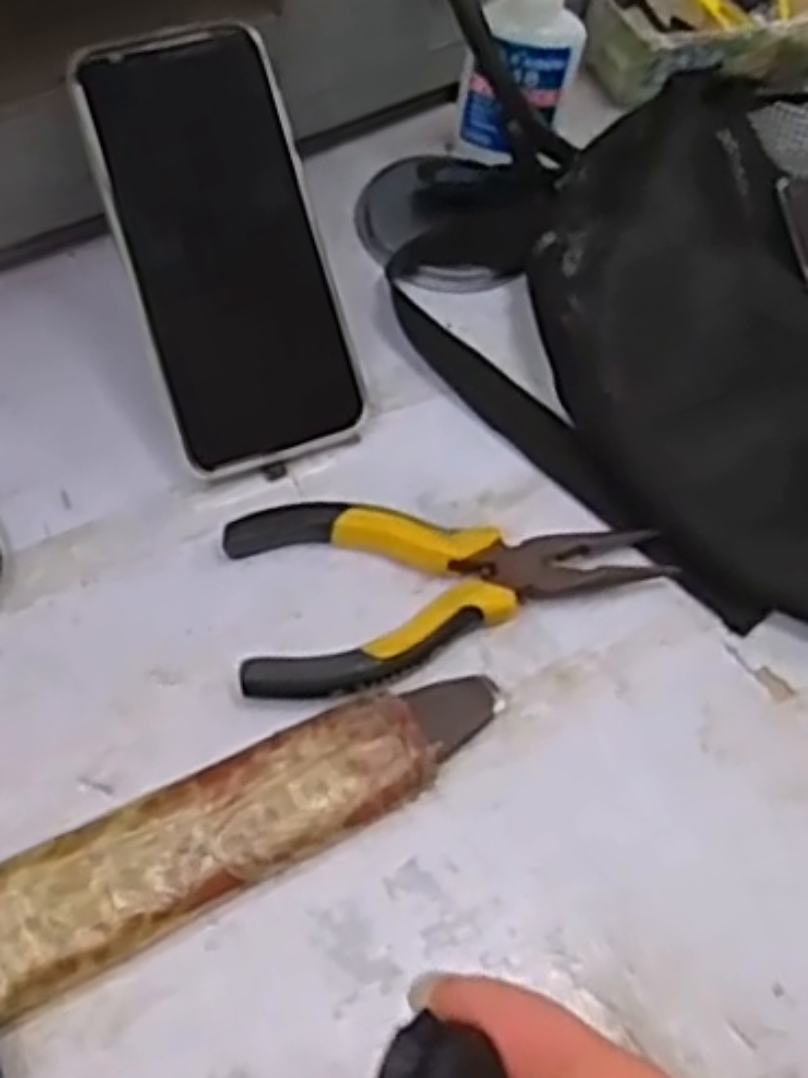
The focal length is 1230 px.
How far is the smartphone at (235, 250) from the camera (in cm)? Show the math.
Edge pixels: (158, 34), (286, 463)
Physical size across the line of sight ≈ 16.9 cm
Size in the image = √((286 − 158)² + (463 − 34)²) = 448 px
Distance from the camera = focal length × physical size / size in the image = 1230 × 16.9 / 448 = 46.4 cm
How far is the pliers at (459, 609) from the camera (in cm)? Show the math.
Edge pixels: (225, 528), (674, 574)
Physical size across the line of sight ≈ 15.9 cm
Size in the image = √((674 − 225)² + (574 − 528)²) = 451 px
Distance from the camera = focal length × physical size / size in the image = 1230 × 15.9 / 451 = 43.4 cm
